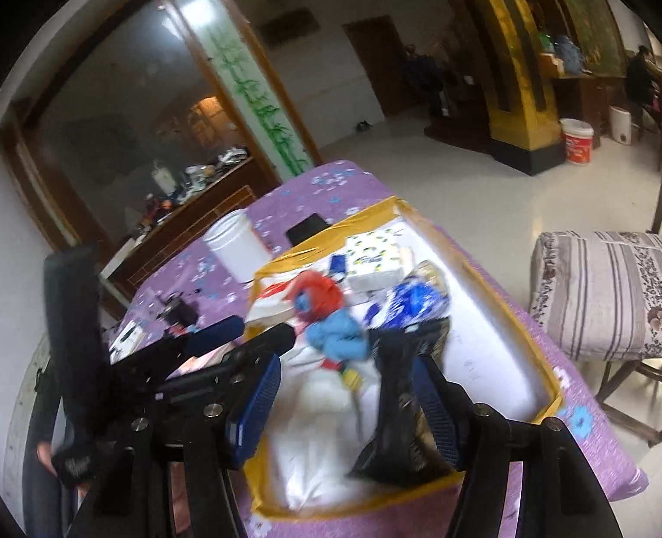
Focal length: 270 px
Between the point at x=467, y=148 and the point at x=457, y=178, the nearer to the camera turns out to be the point at x=457, y=178.
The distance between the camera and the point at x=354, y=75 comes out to 11.8 ft.
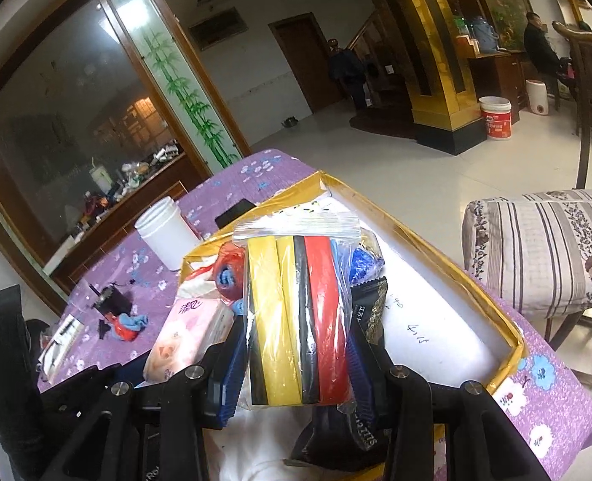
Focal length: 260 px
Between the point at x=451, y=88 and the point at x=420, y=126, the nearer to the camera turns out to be the point at x=451, y=88.
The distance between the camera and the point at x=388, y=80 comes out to 8.5 ft.
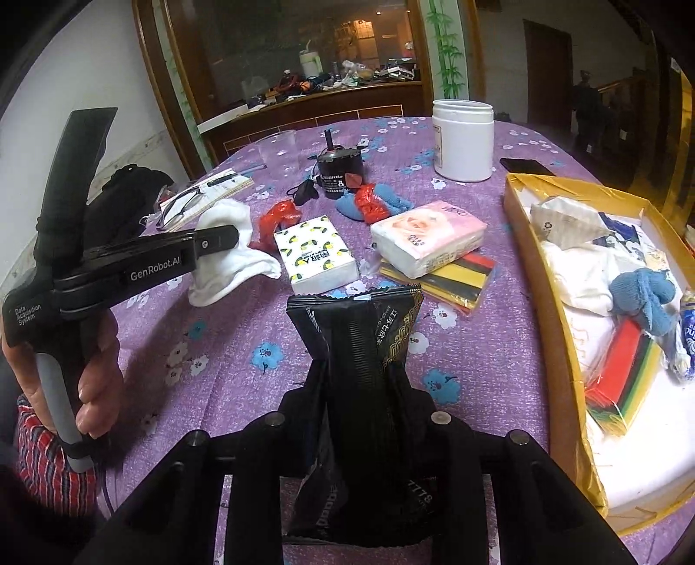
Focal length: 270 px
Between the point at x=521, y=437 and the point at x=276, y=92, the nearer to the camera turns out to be the point at x=521, y=437.
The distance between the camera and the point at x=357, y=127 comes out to 1.8 ft.
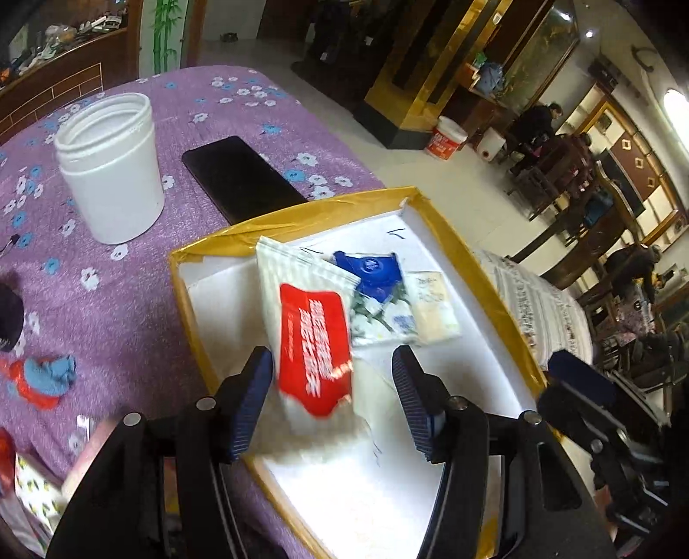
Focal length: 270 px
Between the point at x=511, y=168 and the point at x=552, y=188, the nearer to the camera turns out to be the point at x=552, y=188.
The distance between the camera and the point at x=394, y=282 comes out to 0.7 ft.
